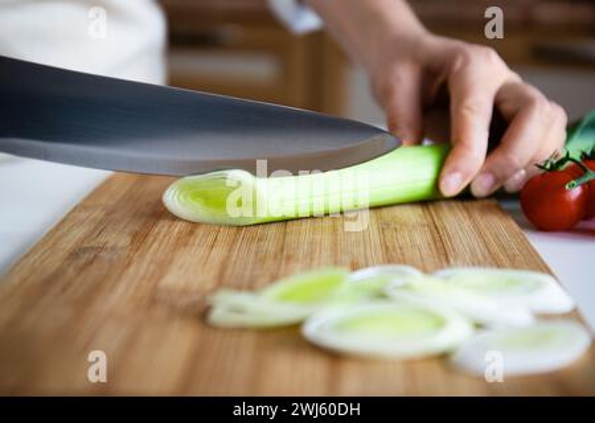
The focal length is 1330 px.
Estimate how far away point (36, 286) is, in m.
0.566
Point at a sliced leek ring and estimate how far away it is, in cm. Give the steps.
Pixel: (388, 329)
Edge pixels: (302, 329), (472, 329)
Size in the image = 472 - 302 = 170 px
True size ≈ 6.6 cm
Depth = focal length * true size / size in the image = 1330 * 6.6 / 170 = 51.6 cm
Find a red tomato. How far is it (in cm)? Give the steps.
Pixel: (554, 201)
Edge pixels: (521, 197), (586, 204)
Size in the image = sqrt((586 - 521)^2 + (204 - 197)^2) = 65 px
True size ≈ 3.2 cm
Depth = focal length * true size / size in the image = 1330 * 3.2 / 65 = 65.5 cm
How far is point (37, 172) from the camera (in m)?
0.733
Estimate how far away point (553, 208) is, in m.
0.658
